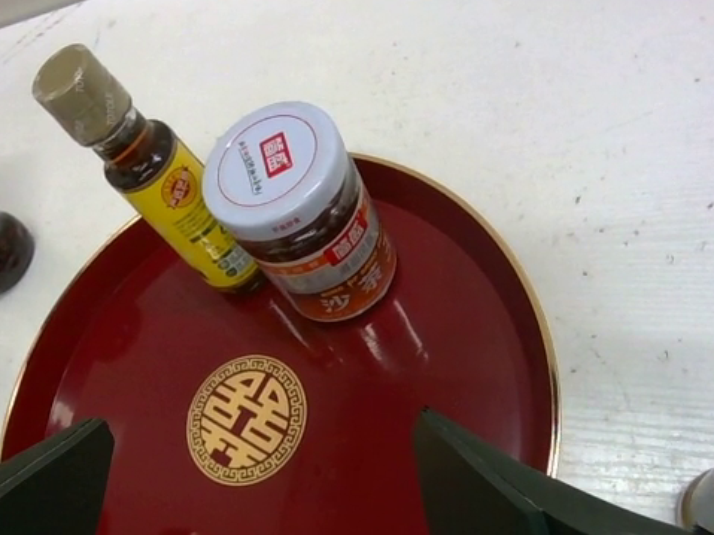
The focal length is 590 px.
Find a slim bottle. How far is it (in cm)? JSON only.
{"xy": [158, 169], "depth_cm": 25.2}
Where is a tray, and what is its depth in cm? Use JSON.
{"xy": [501, 325], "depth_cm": 26.9}
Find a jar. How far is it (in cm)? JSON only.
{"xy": [300, 213], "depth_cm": 22.5}
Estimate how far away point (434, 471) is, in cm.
13.0
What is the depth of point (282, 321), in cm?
32.2
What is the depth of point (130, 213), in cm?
41.5
